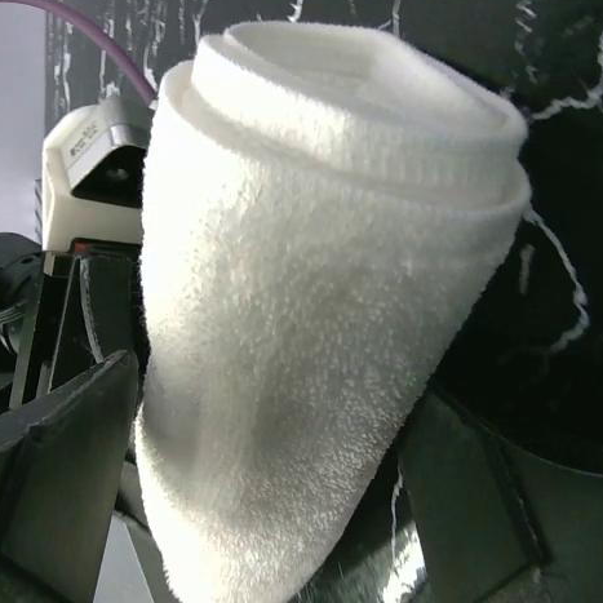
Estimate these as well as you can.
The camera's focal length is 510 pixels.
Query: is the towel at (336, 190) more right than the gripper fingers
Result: yes
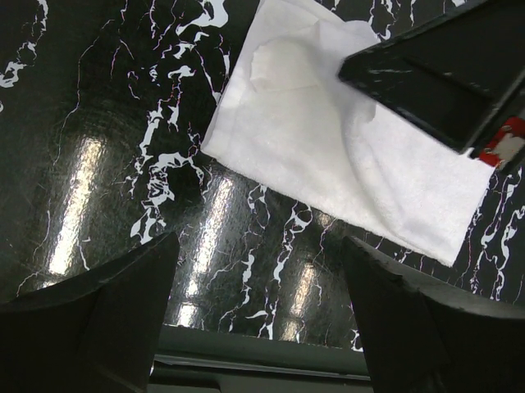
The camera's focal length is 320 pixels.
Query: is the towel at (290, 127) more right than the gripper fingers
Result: yes
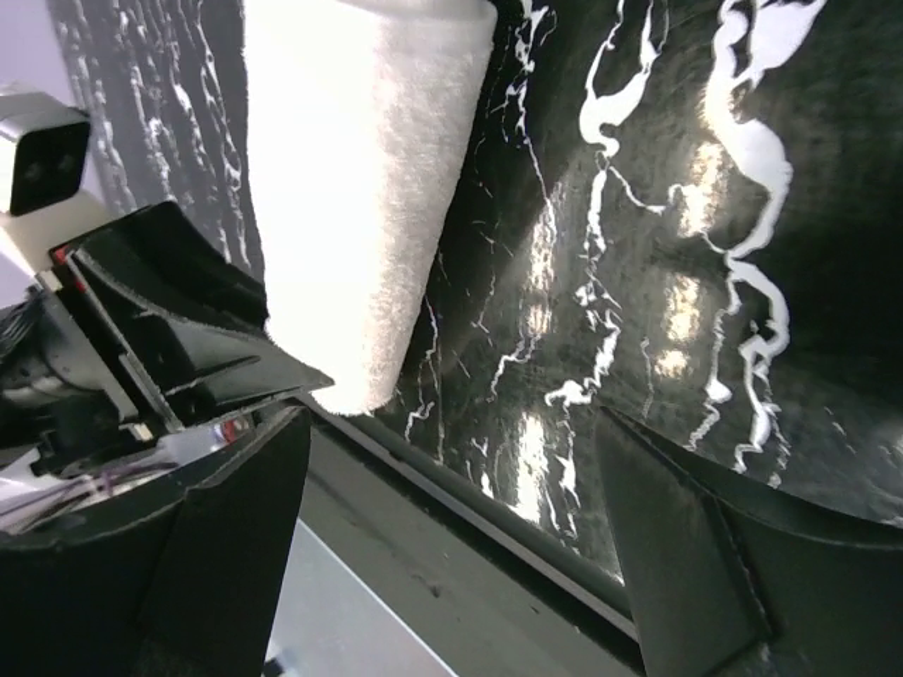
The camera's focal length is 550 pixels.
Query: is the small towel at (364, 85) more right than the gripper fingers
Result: no
